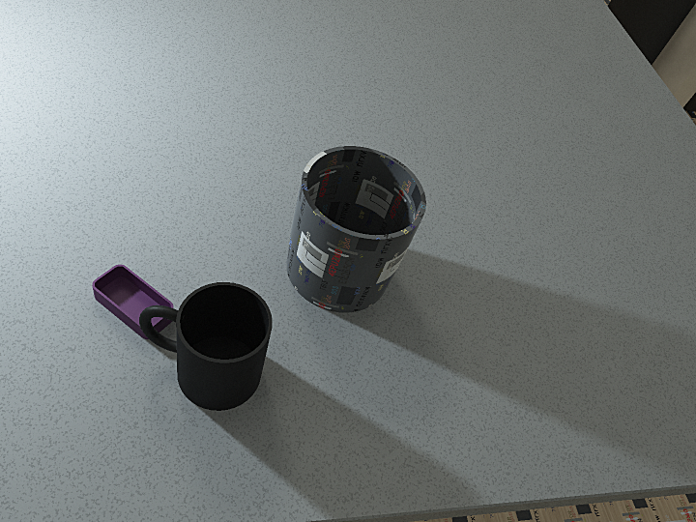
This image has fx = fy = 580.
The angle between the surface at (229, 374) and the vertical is 0°.
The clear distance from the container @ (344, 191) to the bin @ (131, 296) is 126 mm.
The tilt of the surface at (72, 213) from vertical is 90°.
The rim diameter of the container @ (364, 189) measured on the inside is 113 mm.
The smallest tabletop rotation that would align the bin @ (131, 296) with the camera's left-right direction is 35°.
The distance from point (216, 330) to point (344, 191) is 204 mm.
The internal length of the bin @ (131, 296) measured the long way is 72 mm.
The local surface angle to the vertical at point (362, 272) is 1°.
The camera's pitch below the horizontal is 50°.
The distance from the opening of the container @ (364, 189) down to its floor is 121 mm.
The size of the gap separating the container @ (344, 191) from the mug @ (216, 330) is 80 mm.
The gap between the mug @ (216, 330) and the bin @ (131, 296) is 12 mm.
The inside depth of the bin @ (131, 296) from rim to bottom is 18 mm.
